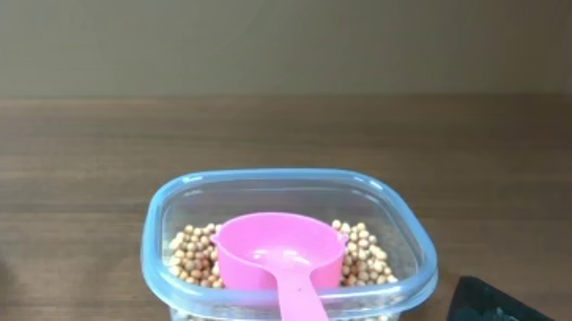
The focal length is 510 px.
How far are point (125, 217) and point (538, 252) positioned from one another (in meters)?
0.319

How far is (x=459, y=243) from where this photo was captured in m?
0.426

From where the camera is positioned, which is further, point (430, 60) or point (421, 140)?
point (430, 60)

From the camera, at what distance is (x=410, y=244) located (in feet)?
1.021

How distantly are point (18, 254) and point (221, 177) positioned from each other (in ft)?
0.539

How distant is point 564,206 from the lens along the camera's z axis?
48.7 centimetres

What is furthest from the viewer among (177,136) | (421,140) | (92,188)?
(421,140)

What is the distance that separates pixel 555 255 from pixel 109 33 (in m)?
0.475

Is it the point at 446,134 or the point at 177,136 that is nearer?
the point at 177,136

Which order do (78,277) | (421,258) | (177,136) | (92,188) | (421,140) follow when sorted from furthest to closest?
(421,140)
(177,136)
(92,188)
(78,277)
(421,258)

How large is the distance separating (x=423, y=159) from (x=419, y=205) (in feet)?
0.280

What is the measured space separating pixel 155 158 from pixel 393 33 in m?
0.330

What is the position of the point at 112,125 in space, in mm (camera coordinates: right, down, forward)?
(-191, -38, 539)

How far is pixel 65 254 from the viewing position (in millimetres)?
362

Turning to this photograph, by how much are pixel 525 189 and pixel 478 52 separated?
0.760ft

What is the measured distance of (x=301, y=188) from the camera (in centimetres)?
35.3

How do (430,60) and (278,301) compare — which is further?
(430,60)

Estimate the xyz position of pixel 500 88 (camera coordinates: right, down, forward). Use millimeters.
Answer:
(273, -95, 706)

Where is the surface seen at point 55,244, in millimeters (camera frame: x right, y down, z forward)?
(-173, 64, 369)

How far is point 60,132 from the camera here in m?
0.511

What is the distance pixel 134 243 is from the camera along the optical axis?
1.253 ft

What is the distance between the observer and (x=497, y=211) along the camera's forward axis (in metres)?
0.471

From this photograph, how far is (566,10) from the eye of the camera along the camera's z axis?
0.666 m
